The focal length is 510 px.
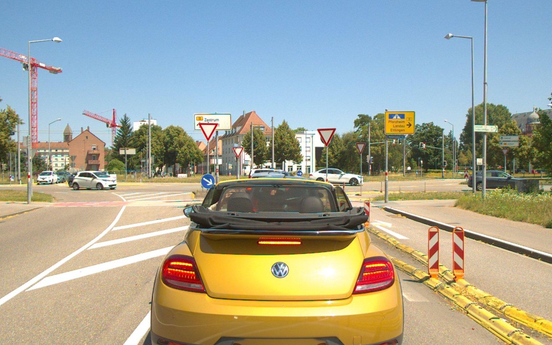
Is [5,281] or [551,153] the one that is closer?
[5,281]

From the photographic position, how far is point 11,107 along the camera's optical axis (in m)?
35.2

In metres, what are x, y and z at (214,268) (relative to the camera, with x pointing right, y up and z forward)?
(-0.40, -0.60, 3.35)

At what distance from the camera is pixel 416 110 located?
1009 inches

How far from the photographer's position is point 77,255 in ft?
32.1

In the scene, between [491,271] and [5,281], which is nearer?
[5,281]

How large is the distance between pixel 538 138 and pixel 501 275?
1951 cm

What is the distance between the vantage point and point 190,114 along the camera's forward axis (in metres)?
25.2

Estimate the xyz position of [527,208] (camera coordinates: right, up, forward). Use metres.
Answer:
(7.79, -1.05, 15.89)

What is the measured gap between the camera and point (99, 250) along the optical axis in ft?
34.0

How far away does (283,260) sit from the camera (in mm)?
3345

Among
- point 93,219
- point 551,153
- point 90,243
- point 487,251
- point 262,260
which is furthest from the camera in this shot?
point 551,153

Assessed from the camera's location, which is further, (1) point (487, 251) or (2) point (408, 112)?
(2) point (408, 112)

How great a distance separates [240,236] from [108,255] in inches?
277

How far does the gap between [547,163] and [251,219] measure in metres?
23.7

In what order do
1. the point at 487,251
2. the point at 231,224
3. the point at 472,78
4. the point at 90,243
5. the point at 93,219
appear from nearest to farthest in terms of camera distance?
the point at 231,224 → the point at 487,251 → the point at 90,243 → the point at 93,219 → the point at 472,78

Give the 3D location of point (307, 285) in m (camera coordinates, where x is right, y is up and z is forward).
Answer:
(0.20, -0.67, 3.19)

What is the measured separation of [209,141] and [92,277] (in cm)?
1393

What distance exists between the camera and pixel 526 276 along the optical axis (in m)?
7.73

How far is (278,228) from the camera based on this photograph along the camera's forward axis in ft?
11.8

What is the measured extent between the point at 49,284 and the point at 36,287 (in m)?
0.21

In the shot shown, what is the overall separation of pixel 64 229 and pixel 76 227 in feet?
1.67

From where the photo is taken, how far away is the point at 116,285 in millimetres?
6883
